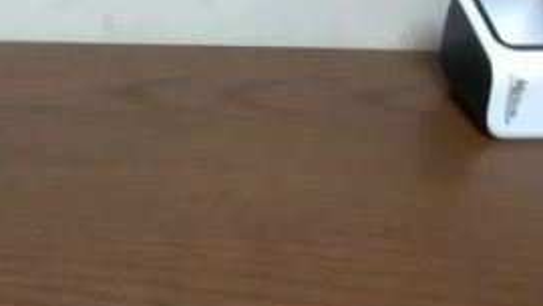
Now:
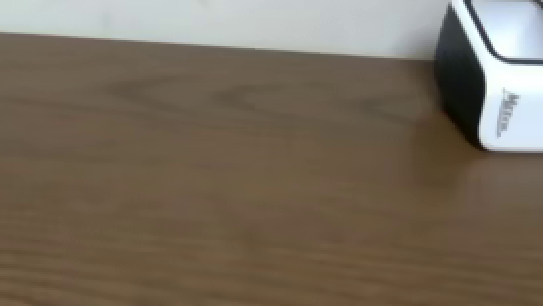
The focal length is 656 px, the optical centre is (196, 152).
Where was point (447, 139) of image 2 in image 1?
[456, 129]
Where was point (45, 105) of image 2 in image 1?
[51, 111]
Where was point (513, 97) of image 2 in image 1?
[521, 83]
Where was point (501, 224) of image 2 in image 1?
[513, 212]
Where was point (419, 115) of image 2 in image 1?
[426, 106]
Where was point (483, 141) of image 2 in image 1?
[492, 129]
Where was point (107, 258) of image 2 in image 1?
[117, 262]
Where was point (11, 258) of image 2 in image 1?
[21, 265]
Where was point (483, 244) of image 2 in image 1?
[495, 233]
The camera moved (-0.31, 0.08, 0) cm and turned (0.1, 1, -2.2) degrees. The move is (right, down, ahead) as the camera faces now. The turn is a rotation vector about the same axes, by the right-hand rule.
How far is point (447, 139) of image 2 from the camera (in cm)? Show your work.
In image 1: (456, 129)
Lens distortion: small
Without the rotation = (456, 129) rotated by (-0.1, -1, 2.2) degrees = (443, 140)
Shift in x = 443 - 447 = -4 px, too small to triangulate
Depth ≈ 49.8 cm
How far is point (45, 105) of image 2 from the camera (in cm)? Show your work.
In image 1: (51, 111)
Lens distortion: small
Without the rotation = (51, 111) rotated by (-0.1, -1, 2.2) degrees = (41, 106)
Shift in x = 41 - 45 = -4 px, too small to triangulate
Depth ≈ 49.3 cm
